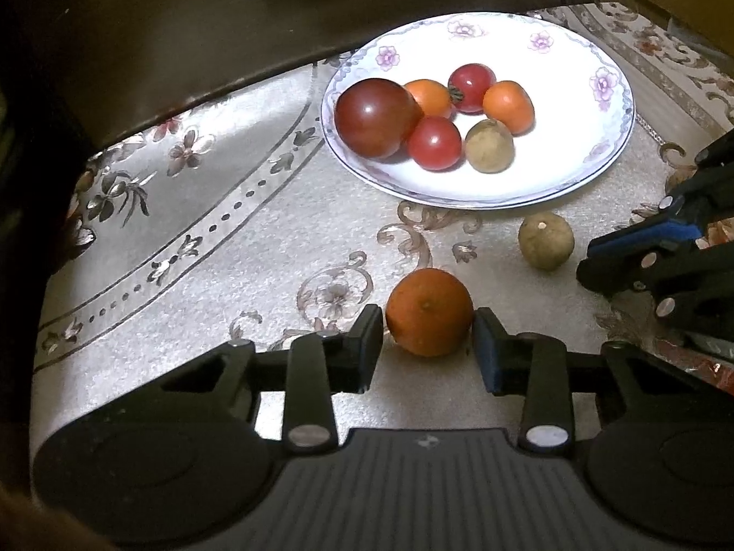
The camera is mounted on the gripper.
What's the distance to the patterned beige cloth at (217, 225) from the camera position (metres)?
0.217 meters
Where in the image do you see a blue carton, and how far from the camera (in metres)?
I can't see the blue carton here.
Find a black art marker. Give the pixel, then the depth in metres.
I'd need a view that shows the black art marker, and this one doesn't.
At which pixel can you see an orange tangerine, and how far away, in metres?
(429, 320), 0.143 meters
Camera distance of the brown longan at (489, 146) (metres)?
0.197 meters
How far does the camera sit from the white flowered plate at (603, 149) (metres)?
0.187 meters
